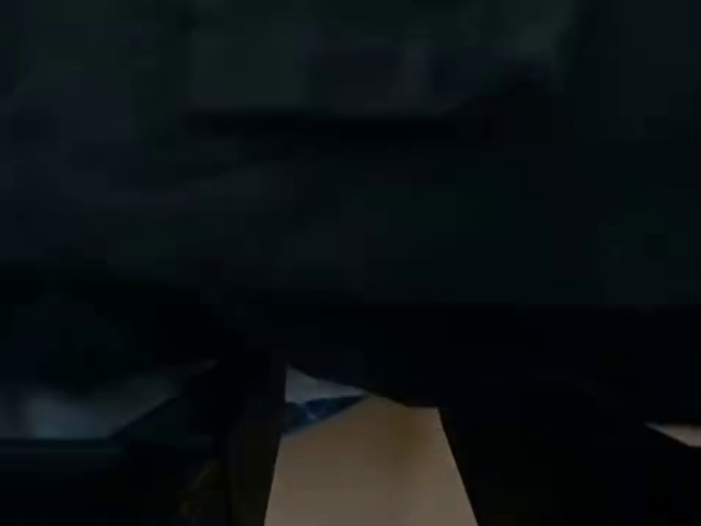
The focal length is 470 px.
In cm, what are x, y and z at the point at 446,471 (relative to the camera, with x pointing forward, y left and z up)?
(15.8, -3.2, -6.9)

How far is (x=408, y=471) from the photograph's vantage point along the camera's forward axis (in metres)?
0.16

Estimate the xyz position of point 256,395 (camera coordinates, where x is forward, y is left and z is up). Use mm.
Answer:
(73, 15, -21)

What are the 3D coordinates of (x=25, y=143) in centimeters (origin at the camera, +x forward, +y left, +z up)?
(11.9, 8.6, 3.2)

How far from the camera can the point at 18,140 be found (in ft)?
0.39

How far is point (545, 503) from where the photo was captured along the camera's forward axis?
6.4cm

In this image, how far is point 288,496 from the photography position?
147 millimetres

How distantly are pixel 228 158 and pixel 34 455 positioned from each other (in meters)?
0.10

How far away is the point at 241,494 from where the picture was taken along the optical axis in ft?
0.22

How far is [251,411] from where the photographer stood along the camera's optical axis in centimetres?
7.0

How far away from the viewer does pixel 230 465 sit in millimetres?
60

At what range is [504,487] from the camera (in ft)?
0.24

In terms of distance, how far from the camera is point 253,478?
7.4 centimetres
